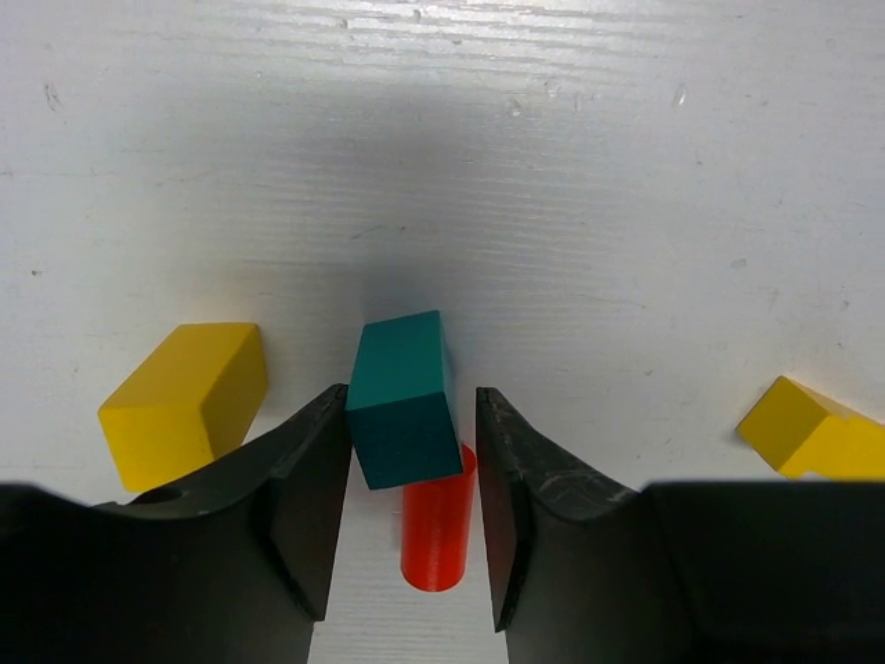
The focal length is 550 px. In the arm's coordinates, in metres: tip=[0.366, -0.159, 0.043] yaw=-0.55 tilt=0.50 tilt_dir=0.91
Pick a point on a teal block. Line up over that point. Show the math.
Teal block: pixel (401, 394)
Where the gripper would land: (412, 398)
Gap right in the image ≈ -0.003 m
Gap up in the image ≈ 0.010 m
Image right, in the arm's axes = (cos(yaw), sin(yaw)) = (cos(-0.55), sin(-0.55)) = (0.853, -0.523)
Image up, in the arm's axes = (-sin(yaw), cos(yaw)) = (0.523, 0.853)
Move = gap right × image right + gap up × image up = -0.003 × (0.853, -0.523) + 0.010 × (0.523, 0.853) = (0.003, 0.010) m
Target = tip + move = (0.366, -0.159) + (0.003, 0.010) = (0.369, -0.149) m
Distance to move = √(0.003² + 0.010²) = 0.010 m
Already lined up (within 0.02 m)? 0.010 < 0.02, so yes
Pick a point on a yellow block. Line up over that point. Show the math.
Yellow block: pixel (185, 407)
Where the gripper would land: (412, 398)
Gap right in the image ≈ -0.053 m
Gap up in the image ≈ 0.010 m
Image right, in the arm's axes = (cos(yaw), sin(yaw)) = (cos(-0.55), sin(-0.55)) = (0.853, -0.523)
Image up, in the arm's axes = (-sin(yaw), cos(yaw)) = (0.523, 0.853)
Move = gap right × image right + gap up × image up = -0.053 × (0.853, -0.523) + 0.010 × (0.523, 0.853) = (-0.040, 0.036) m
Target = tip + move = (0.366, -0.159) + (-0.040, 0.036) = (0.326, -0.123) m
Distance to move = √((-0.040)² + 0.036²) = 0.054 m
Already lined up (within 0.02 m)? 0.054 ≥ 0.02, so no
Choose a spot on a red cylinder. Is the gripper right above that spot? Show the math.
Red cylinder: pixel (437, 505)
Where the gripper would land: (412, 398)
Gap right in the image ≈ 0.008 m
Gap up in the image ≈ -0.046 m
Image right, in the arm's axes = (cos(yaw), sin(yaw)) = (cos(-0.55), sin(-0.55)) = (0.853, -0.523)
Image up, in the arm's axes = (-sin(yaw), cos(yaw)) = (0.523, 0.853)
Move = gap right × image right + gap up × image up = 0.008 × (0.853, -0.523) + (-0.046) × (0.523, 0.853) = (-0.017, -0.043) m
Target = tip + move = (0.366, -0.159) + (-0.017, -0.043) = (0.349, -0.202) m
Distance to move = √((-0.017)² + (-0.043)²) = 0.046 m
Lined up (within 0.02 m)? 0.046 ≥ 0.02, so no
